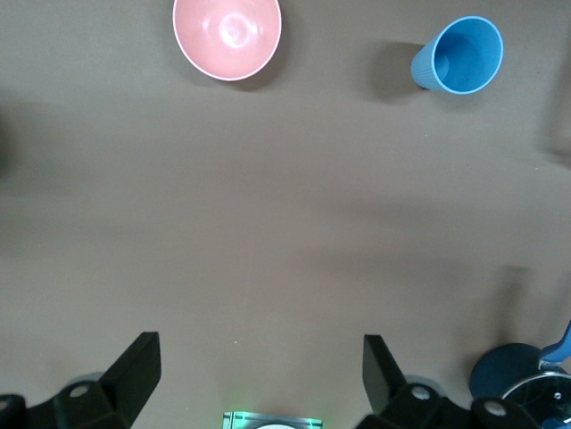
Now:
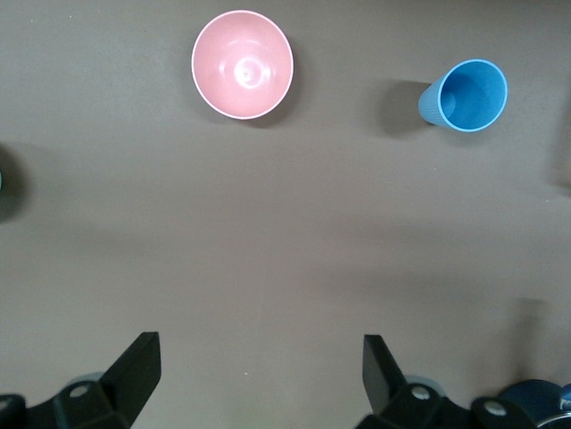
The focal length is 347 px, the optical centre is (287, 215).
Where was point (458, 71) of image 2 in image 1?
[452, 31]
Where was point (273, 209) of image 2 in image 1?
[261, 176]
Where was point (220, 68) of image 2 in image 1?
[204, 25]
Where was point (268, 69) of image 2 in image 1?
[254, 27]
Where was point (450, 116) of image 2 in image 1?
[443, 79]
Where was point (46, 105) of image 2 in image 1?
[17, 64]
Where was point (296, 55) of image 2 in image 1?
[284, 12]
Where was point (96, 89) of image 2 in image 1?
[71, 48]
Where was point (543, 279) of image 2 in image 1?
[529, 246]
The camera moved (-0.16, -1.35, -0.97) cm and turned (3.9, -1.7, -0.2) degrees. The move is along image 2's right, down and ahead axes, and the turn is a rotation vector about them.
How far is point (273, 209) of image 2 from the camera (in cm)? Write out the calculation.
In image 1: (261, 176)
Lens distortion: small
Without the rotation = (261, 176) rotated by (-3.9, 1.7, 0.2) degrees = (272, 200)
Parallax in y = 200 − 209 = -9 px, too small to triangulate
Estimated depth ≈ 54.7 cm
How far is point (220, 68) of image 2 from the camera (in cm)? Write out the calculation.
In image 1: (204, 25)
Lens distortion: small
Without the rotation = (204, 25) rotated by (-3.9, 1.7, 0.2) degrees = (218, 55)
Parallax in y = 55 − 68 = -13 px
Pixels from centre = 55 − 215 = -160 px
Depth = (focal length × move down − pixels from centre × move ahead) ÷ parallax = (347 × (-1.35) − (-160) × (-0.97)) ÷ (-13) = (-468.45 − 155.2) ÷ (-13) = -623.65 ÷ (-13) = 48.0 cm
